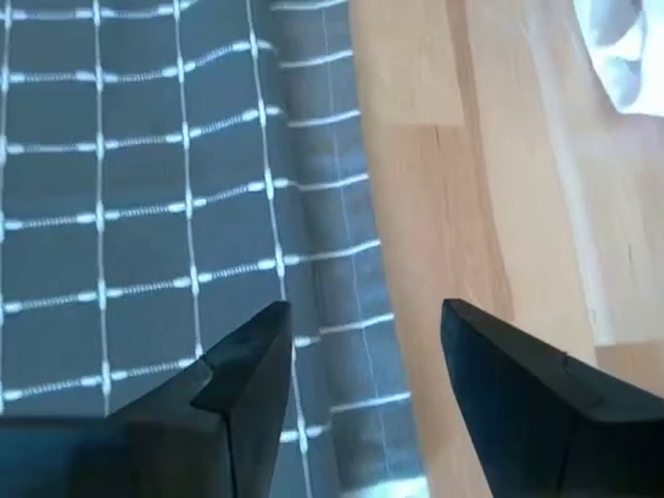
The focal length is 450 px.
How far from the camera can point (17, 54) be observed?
0.189 metres

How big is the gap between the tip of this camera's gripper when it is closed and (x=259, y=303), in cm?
8.0

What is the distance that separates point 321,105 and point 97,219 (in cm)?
10.8

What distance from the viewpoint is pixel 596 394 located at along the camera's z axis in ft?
0.207

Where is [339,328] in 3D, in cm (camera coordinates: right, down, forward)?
(0.3, 3.2, 18.3)

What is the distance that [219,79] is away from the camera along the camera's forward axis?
200 millimetres

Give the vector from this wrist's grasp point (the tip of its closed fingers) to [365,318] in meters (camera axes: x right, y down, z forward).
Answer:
(0.005, 0.010, 0.076)

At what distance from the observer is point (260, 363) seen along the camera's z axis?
7.1cm

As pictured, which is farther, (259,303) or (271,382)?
(259,303)

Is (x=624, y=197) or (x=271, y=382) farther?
(x=624, y=197)

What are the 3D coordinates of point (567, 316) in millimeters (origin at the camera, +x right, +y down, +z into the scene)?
(104, 30, 199)

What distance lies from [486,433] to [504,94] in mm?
185

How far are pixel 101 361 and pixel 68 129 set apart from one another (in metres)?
0.097

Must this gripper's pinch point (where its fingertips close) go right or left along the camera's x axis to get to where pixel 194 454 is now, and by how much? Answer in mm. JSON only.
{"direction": "left", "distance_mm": 23}

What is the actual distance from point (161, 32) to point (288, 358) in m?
0.178

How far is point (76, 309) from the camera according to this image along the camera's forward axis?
0.555 ft

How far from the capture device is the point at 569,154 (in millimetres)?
219

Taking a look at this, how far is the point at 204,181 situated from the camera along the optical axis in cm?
18.9

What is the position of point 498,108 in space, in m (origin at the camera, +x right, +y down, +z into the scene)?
(0.081, -0.068, 0.219)

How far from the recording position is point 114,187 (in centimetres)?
18.2

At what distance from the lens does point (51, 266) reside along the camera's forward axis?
172 millimetres

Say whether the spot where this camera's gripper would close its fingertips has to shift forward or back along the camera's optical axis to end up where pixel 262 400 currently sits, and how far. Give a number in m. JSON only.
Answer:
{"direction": "back", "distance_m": 0.037}

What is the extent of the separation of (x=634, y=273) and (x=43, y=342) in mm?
254

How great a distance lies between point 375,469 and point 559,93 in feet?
0.650

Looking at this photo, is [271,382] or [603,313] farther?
[603,313]
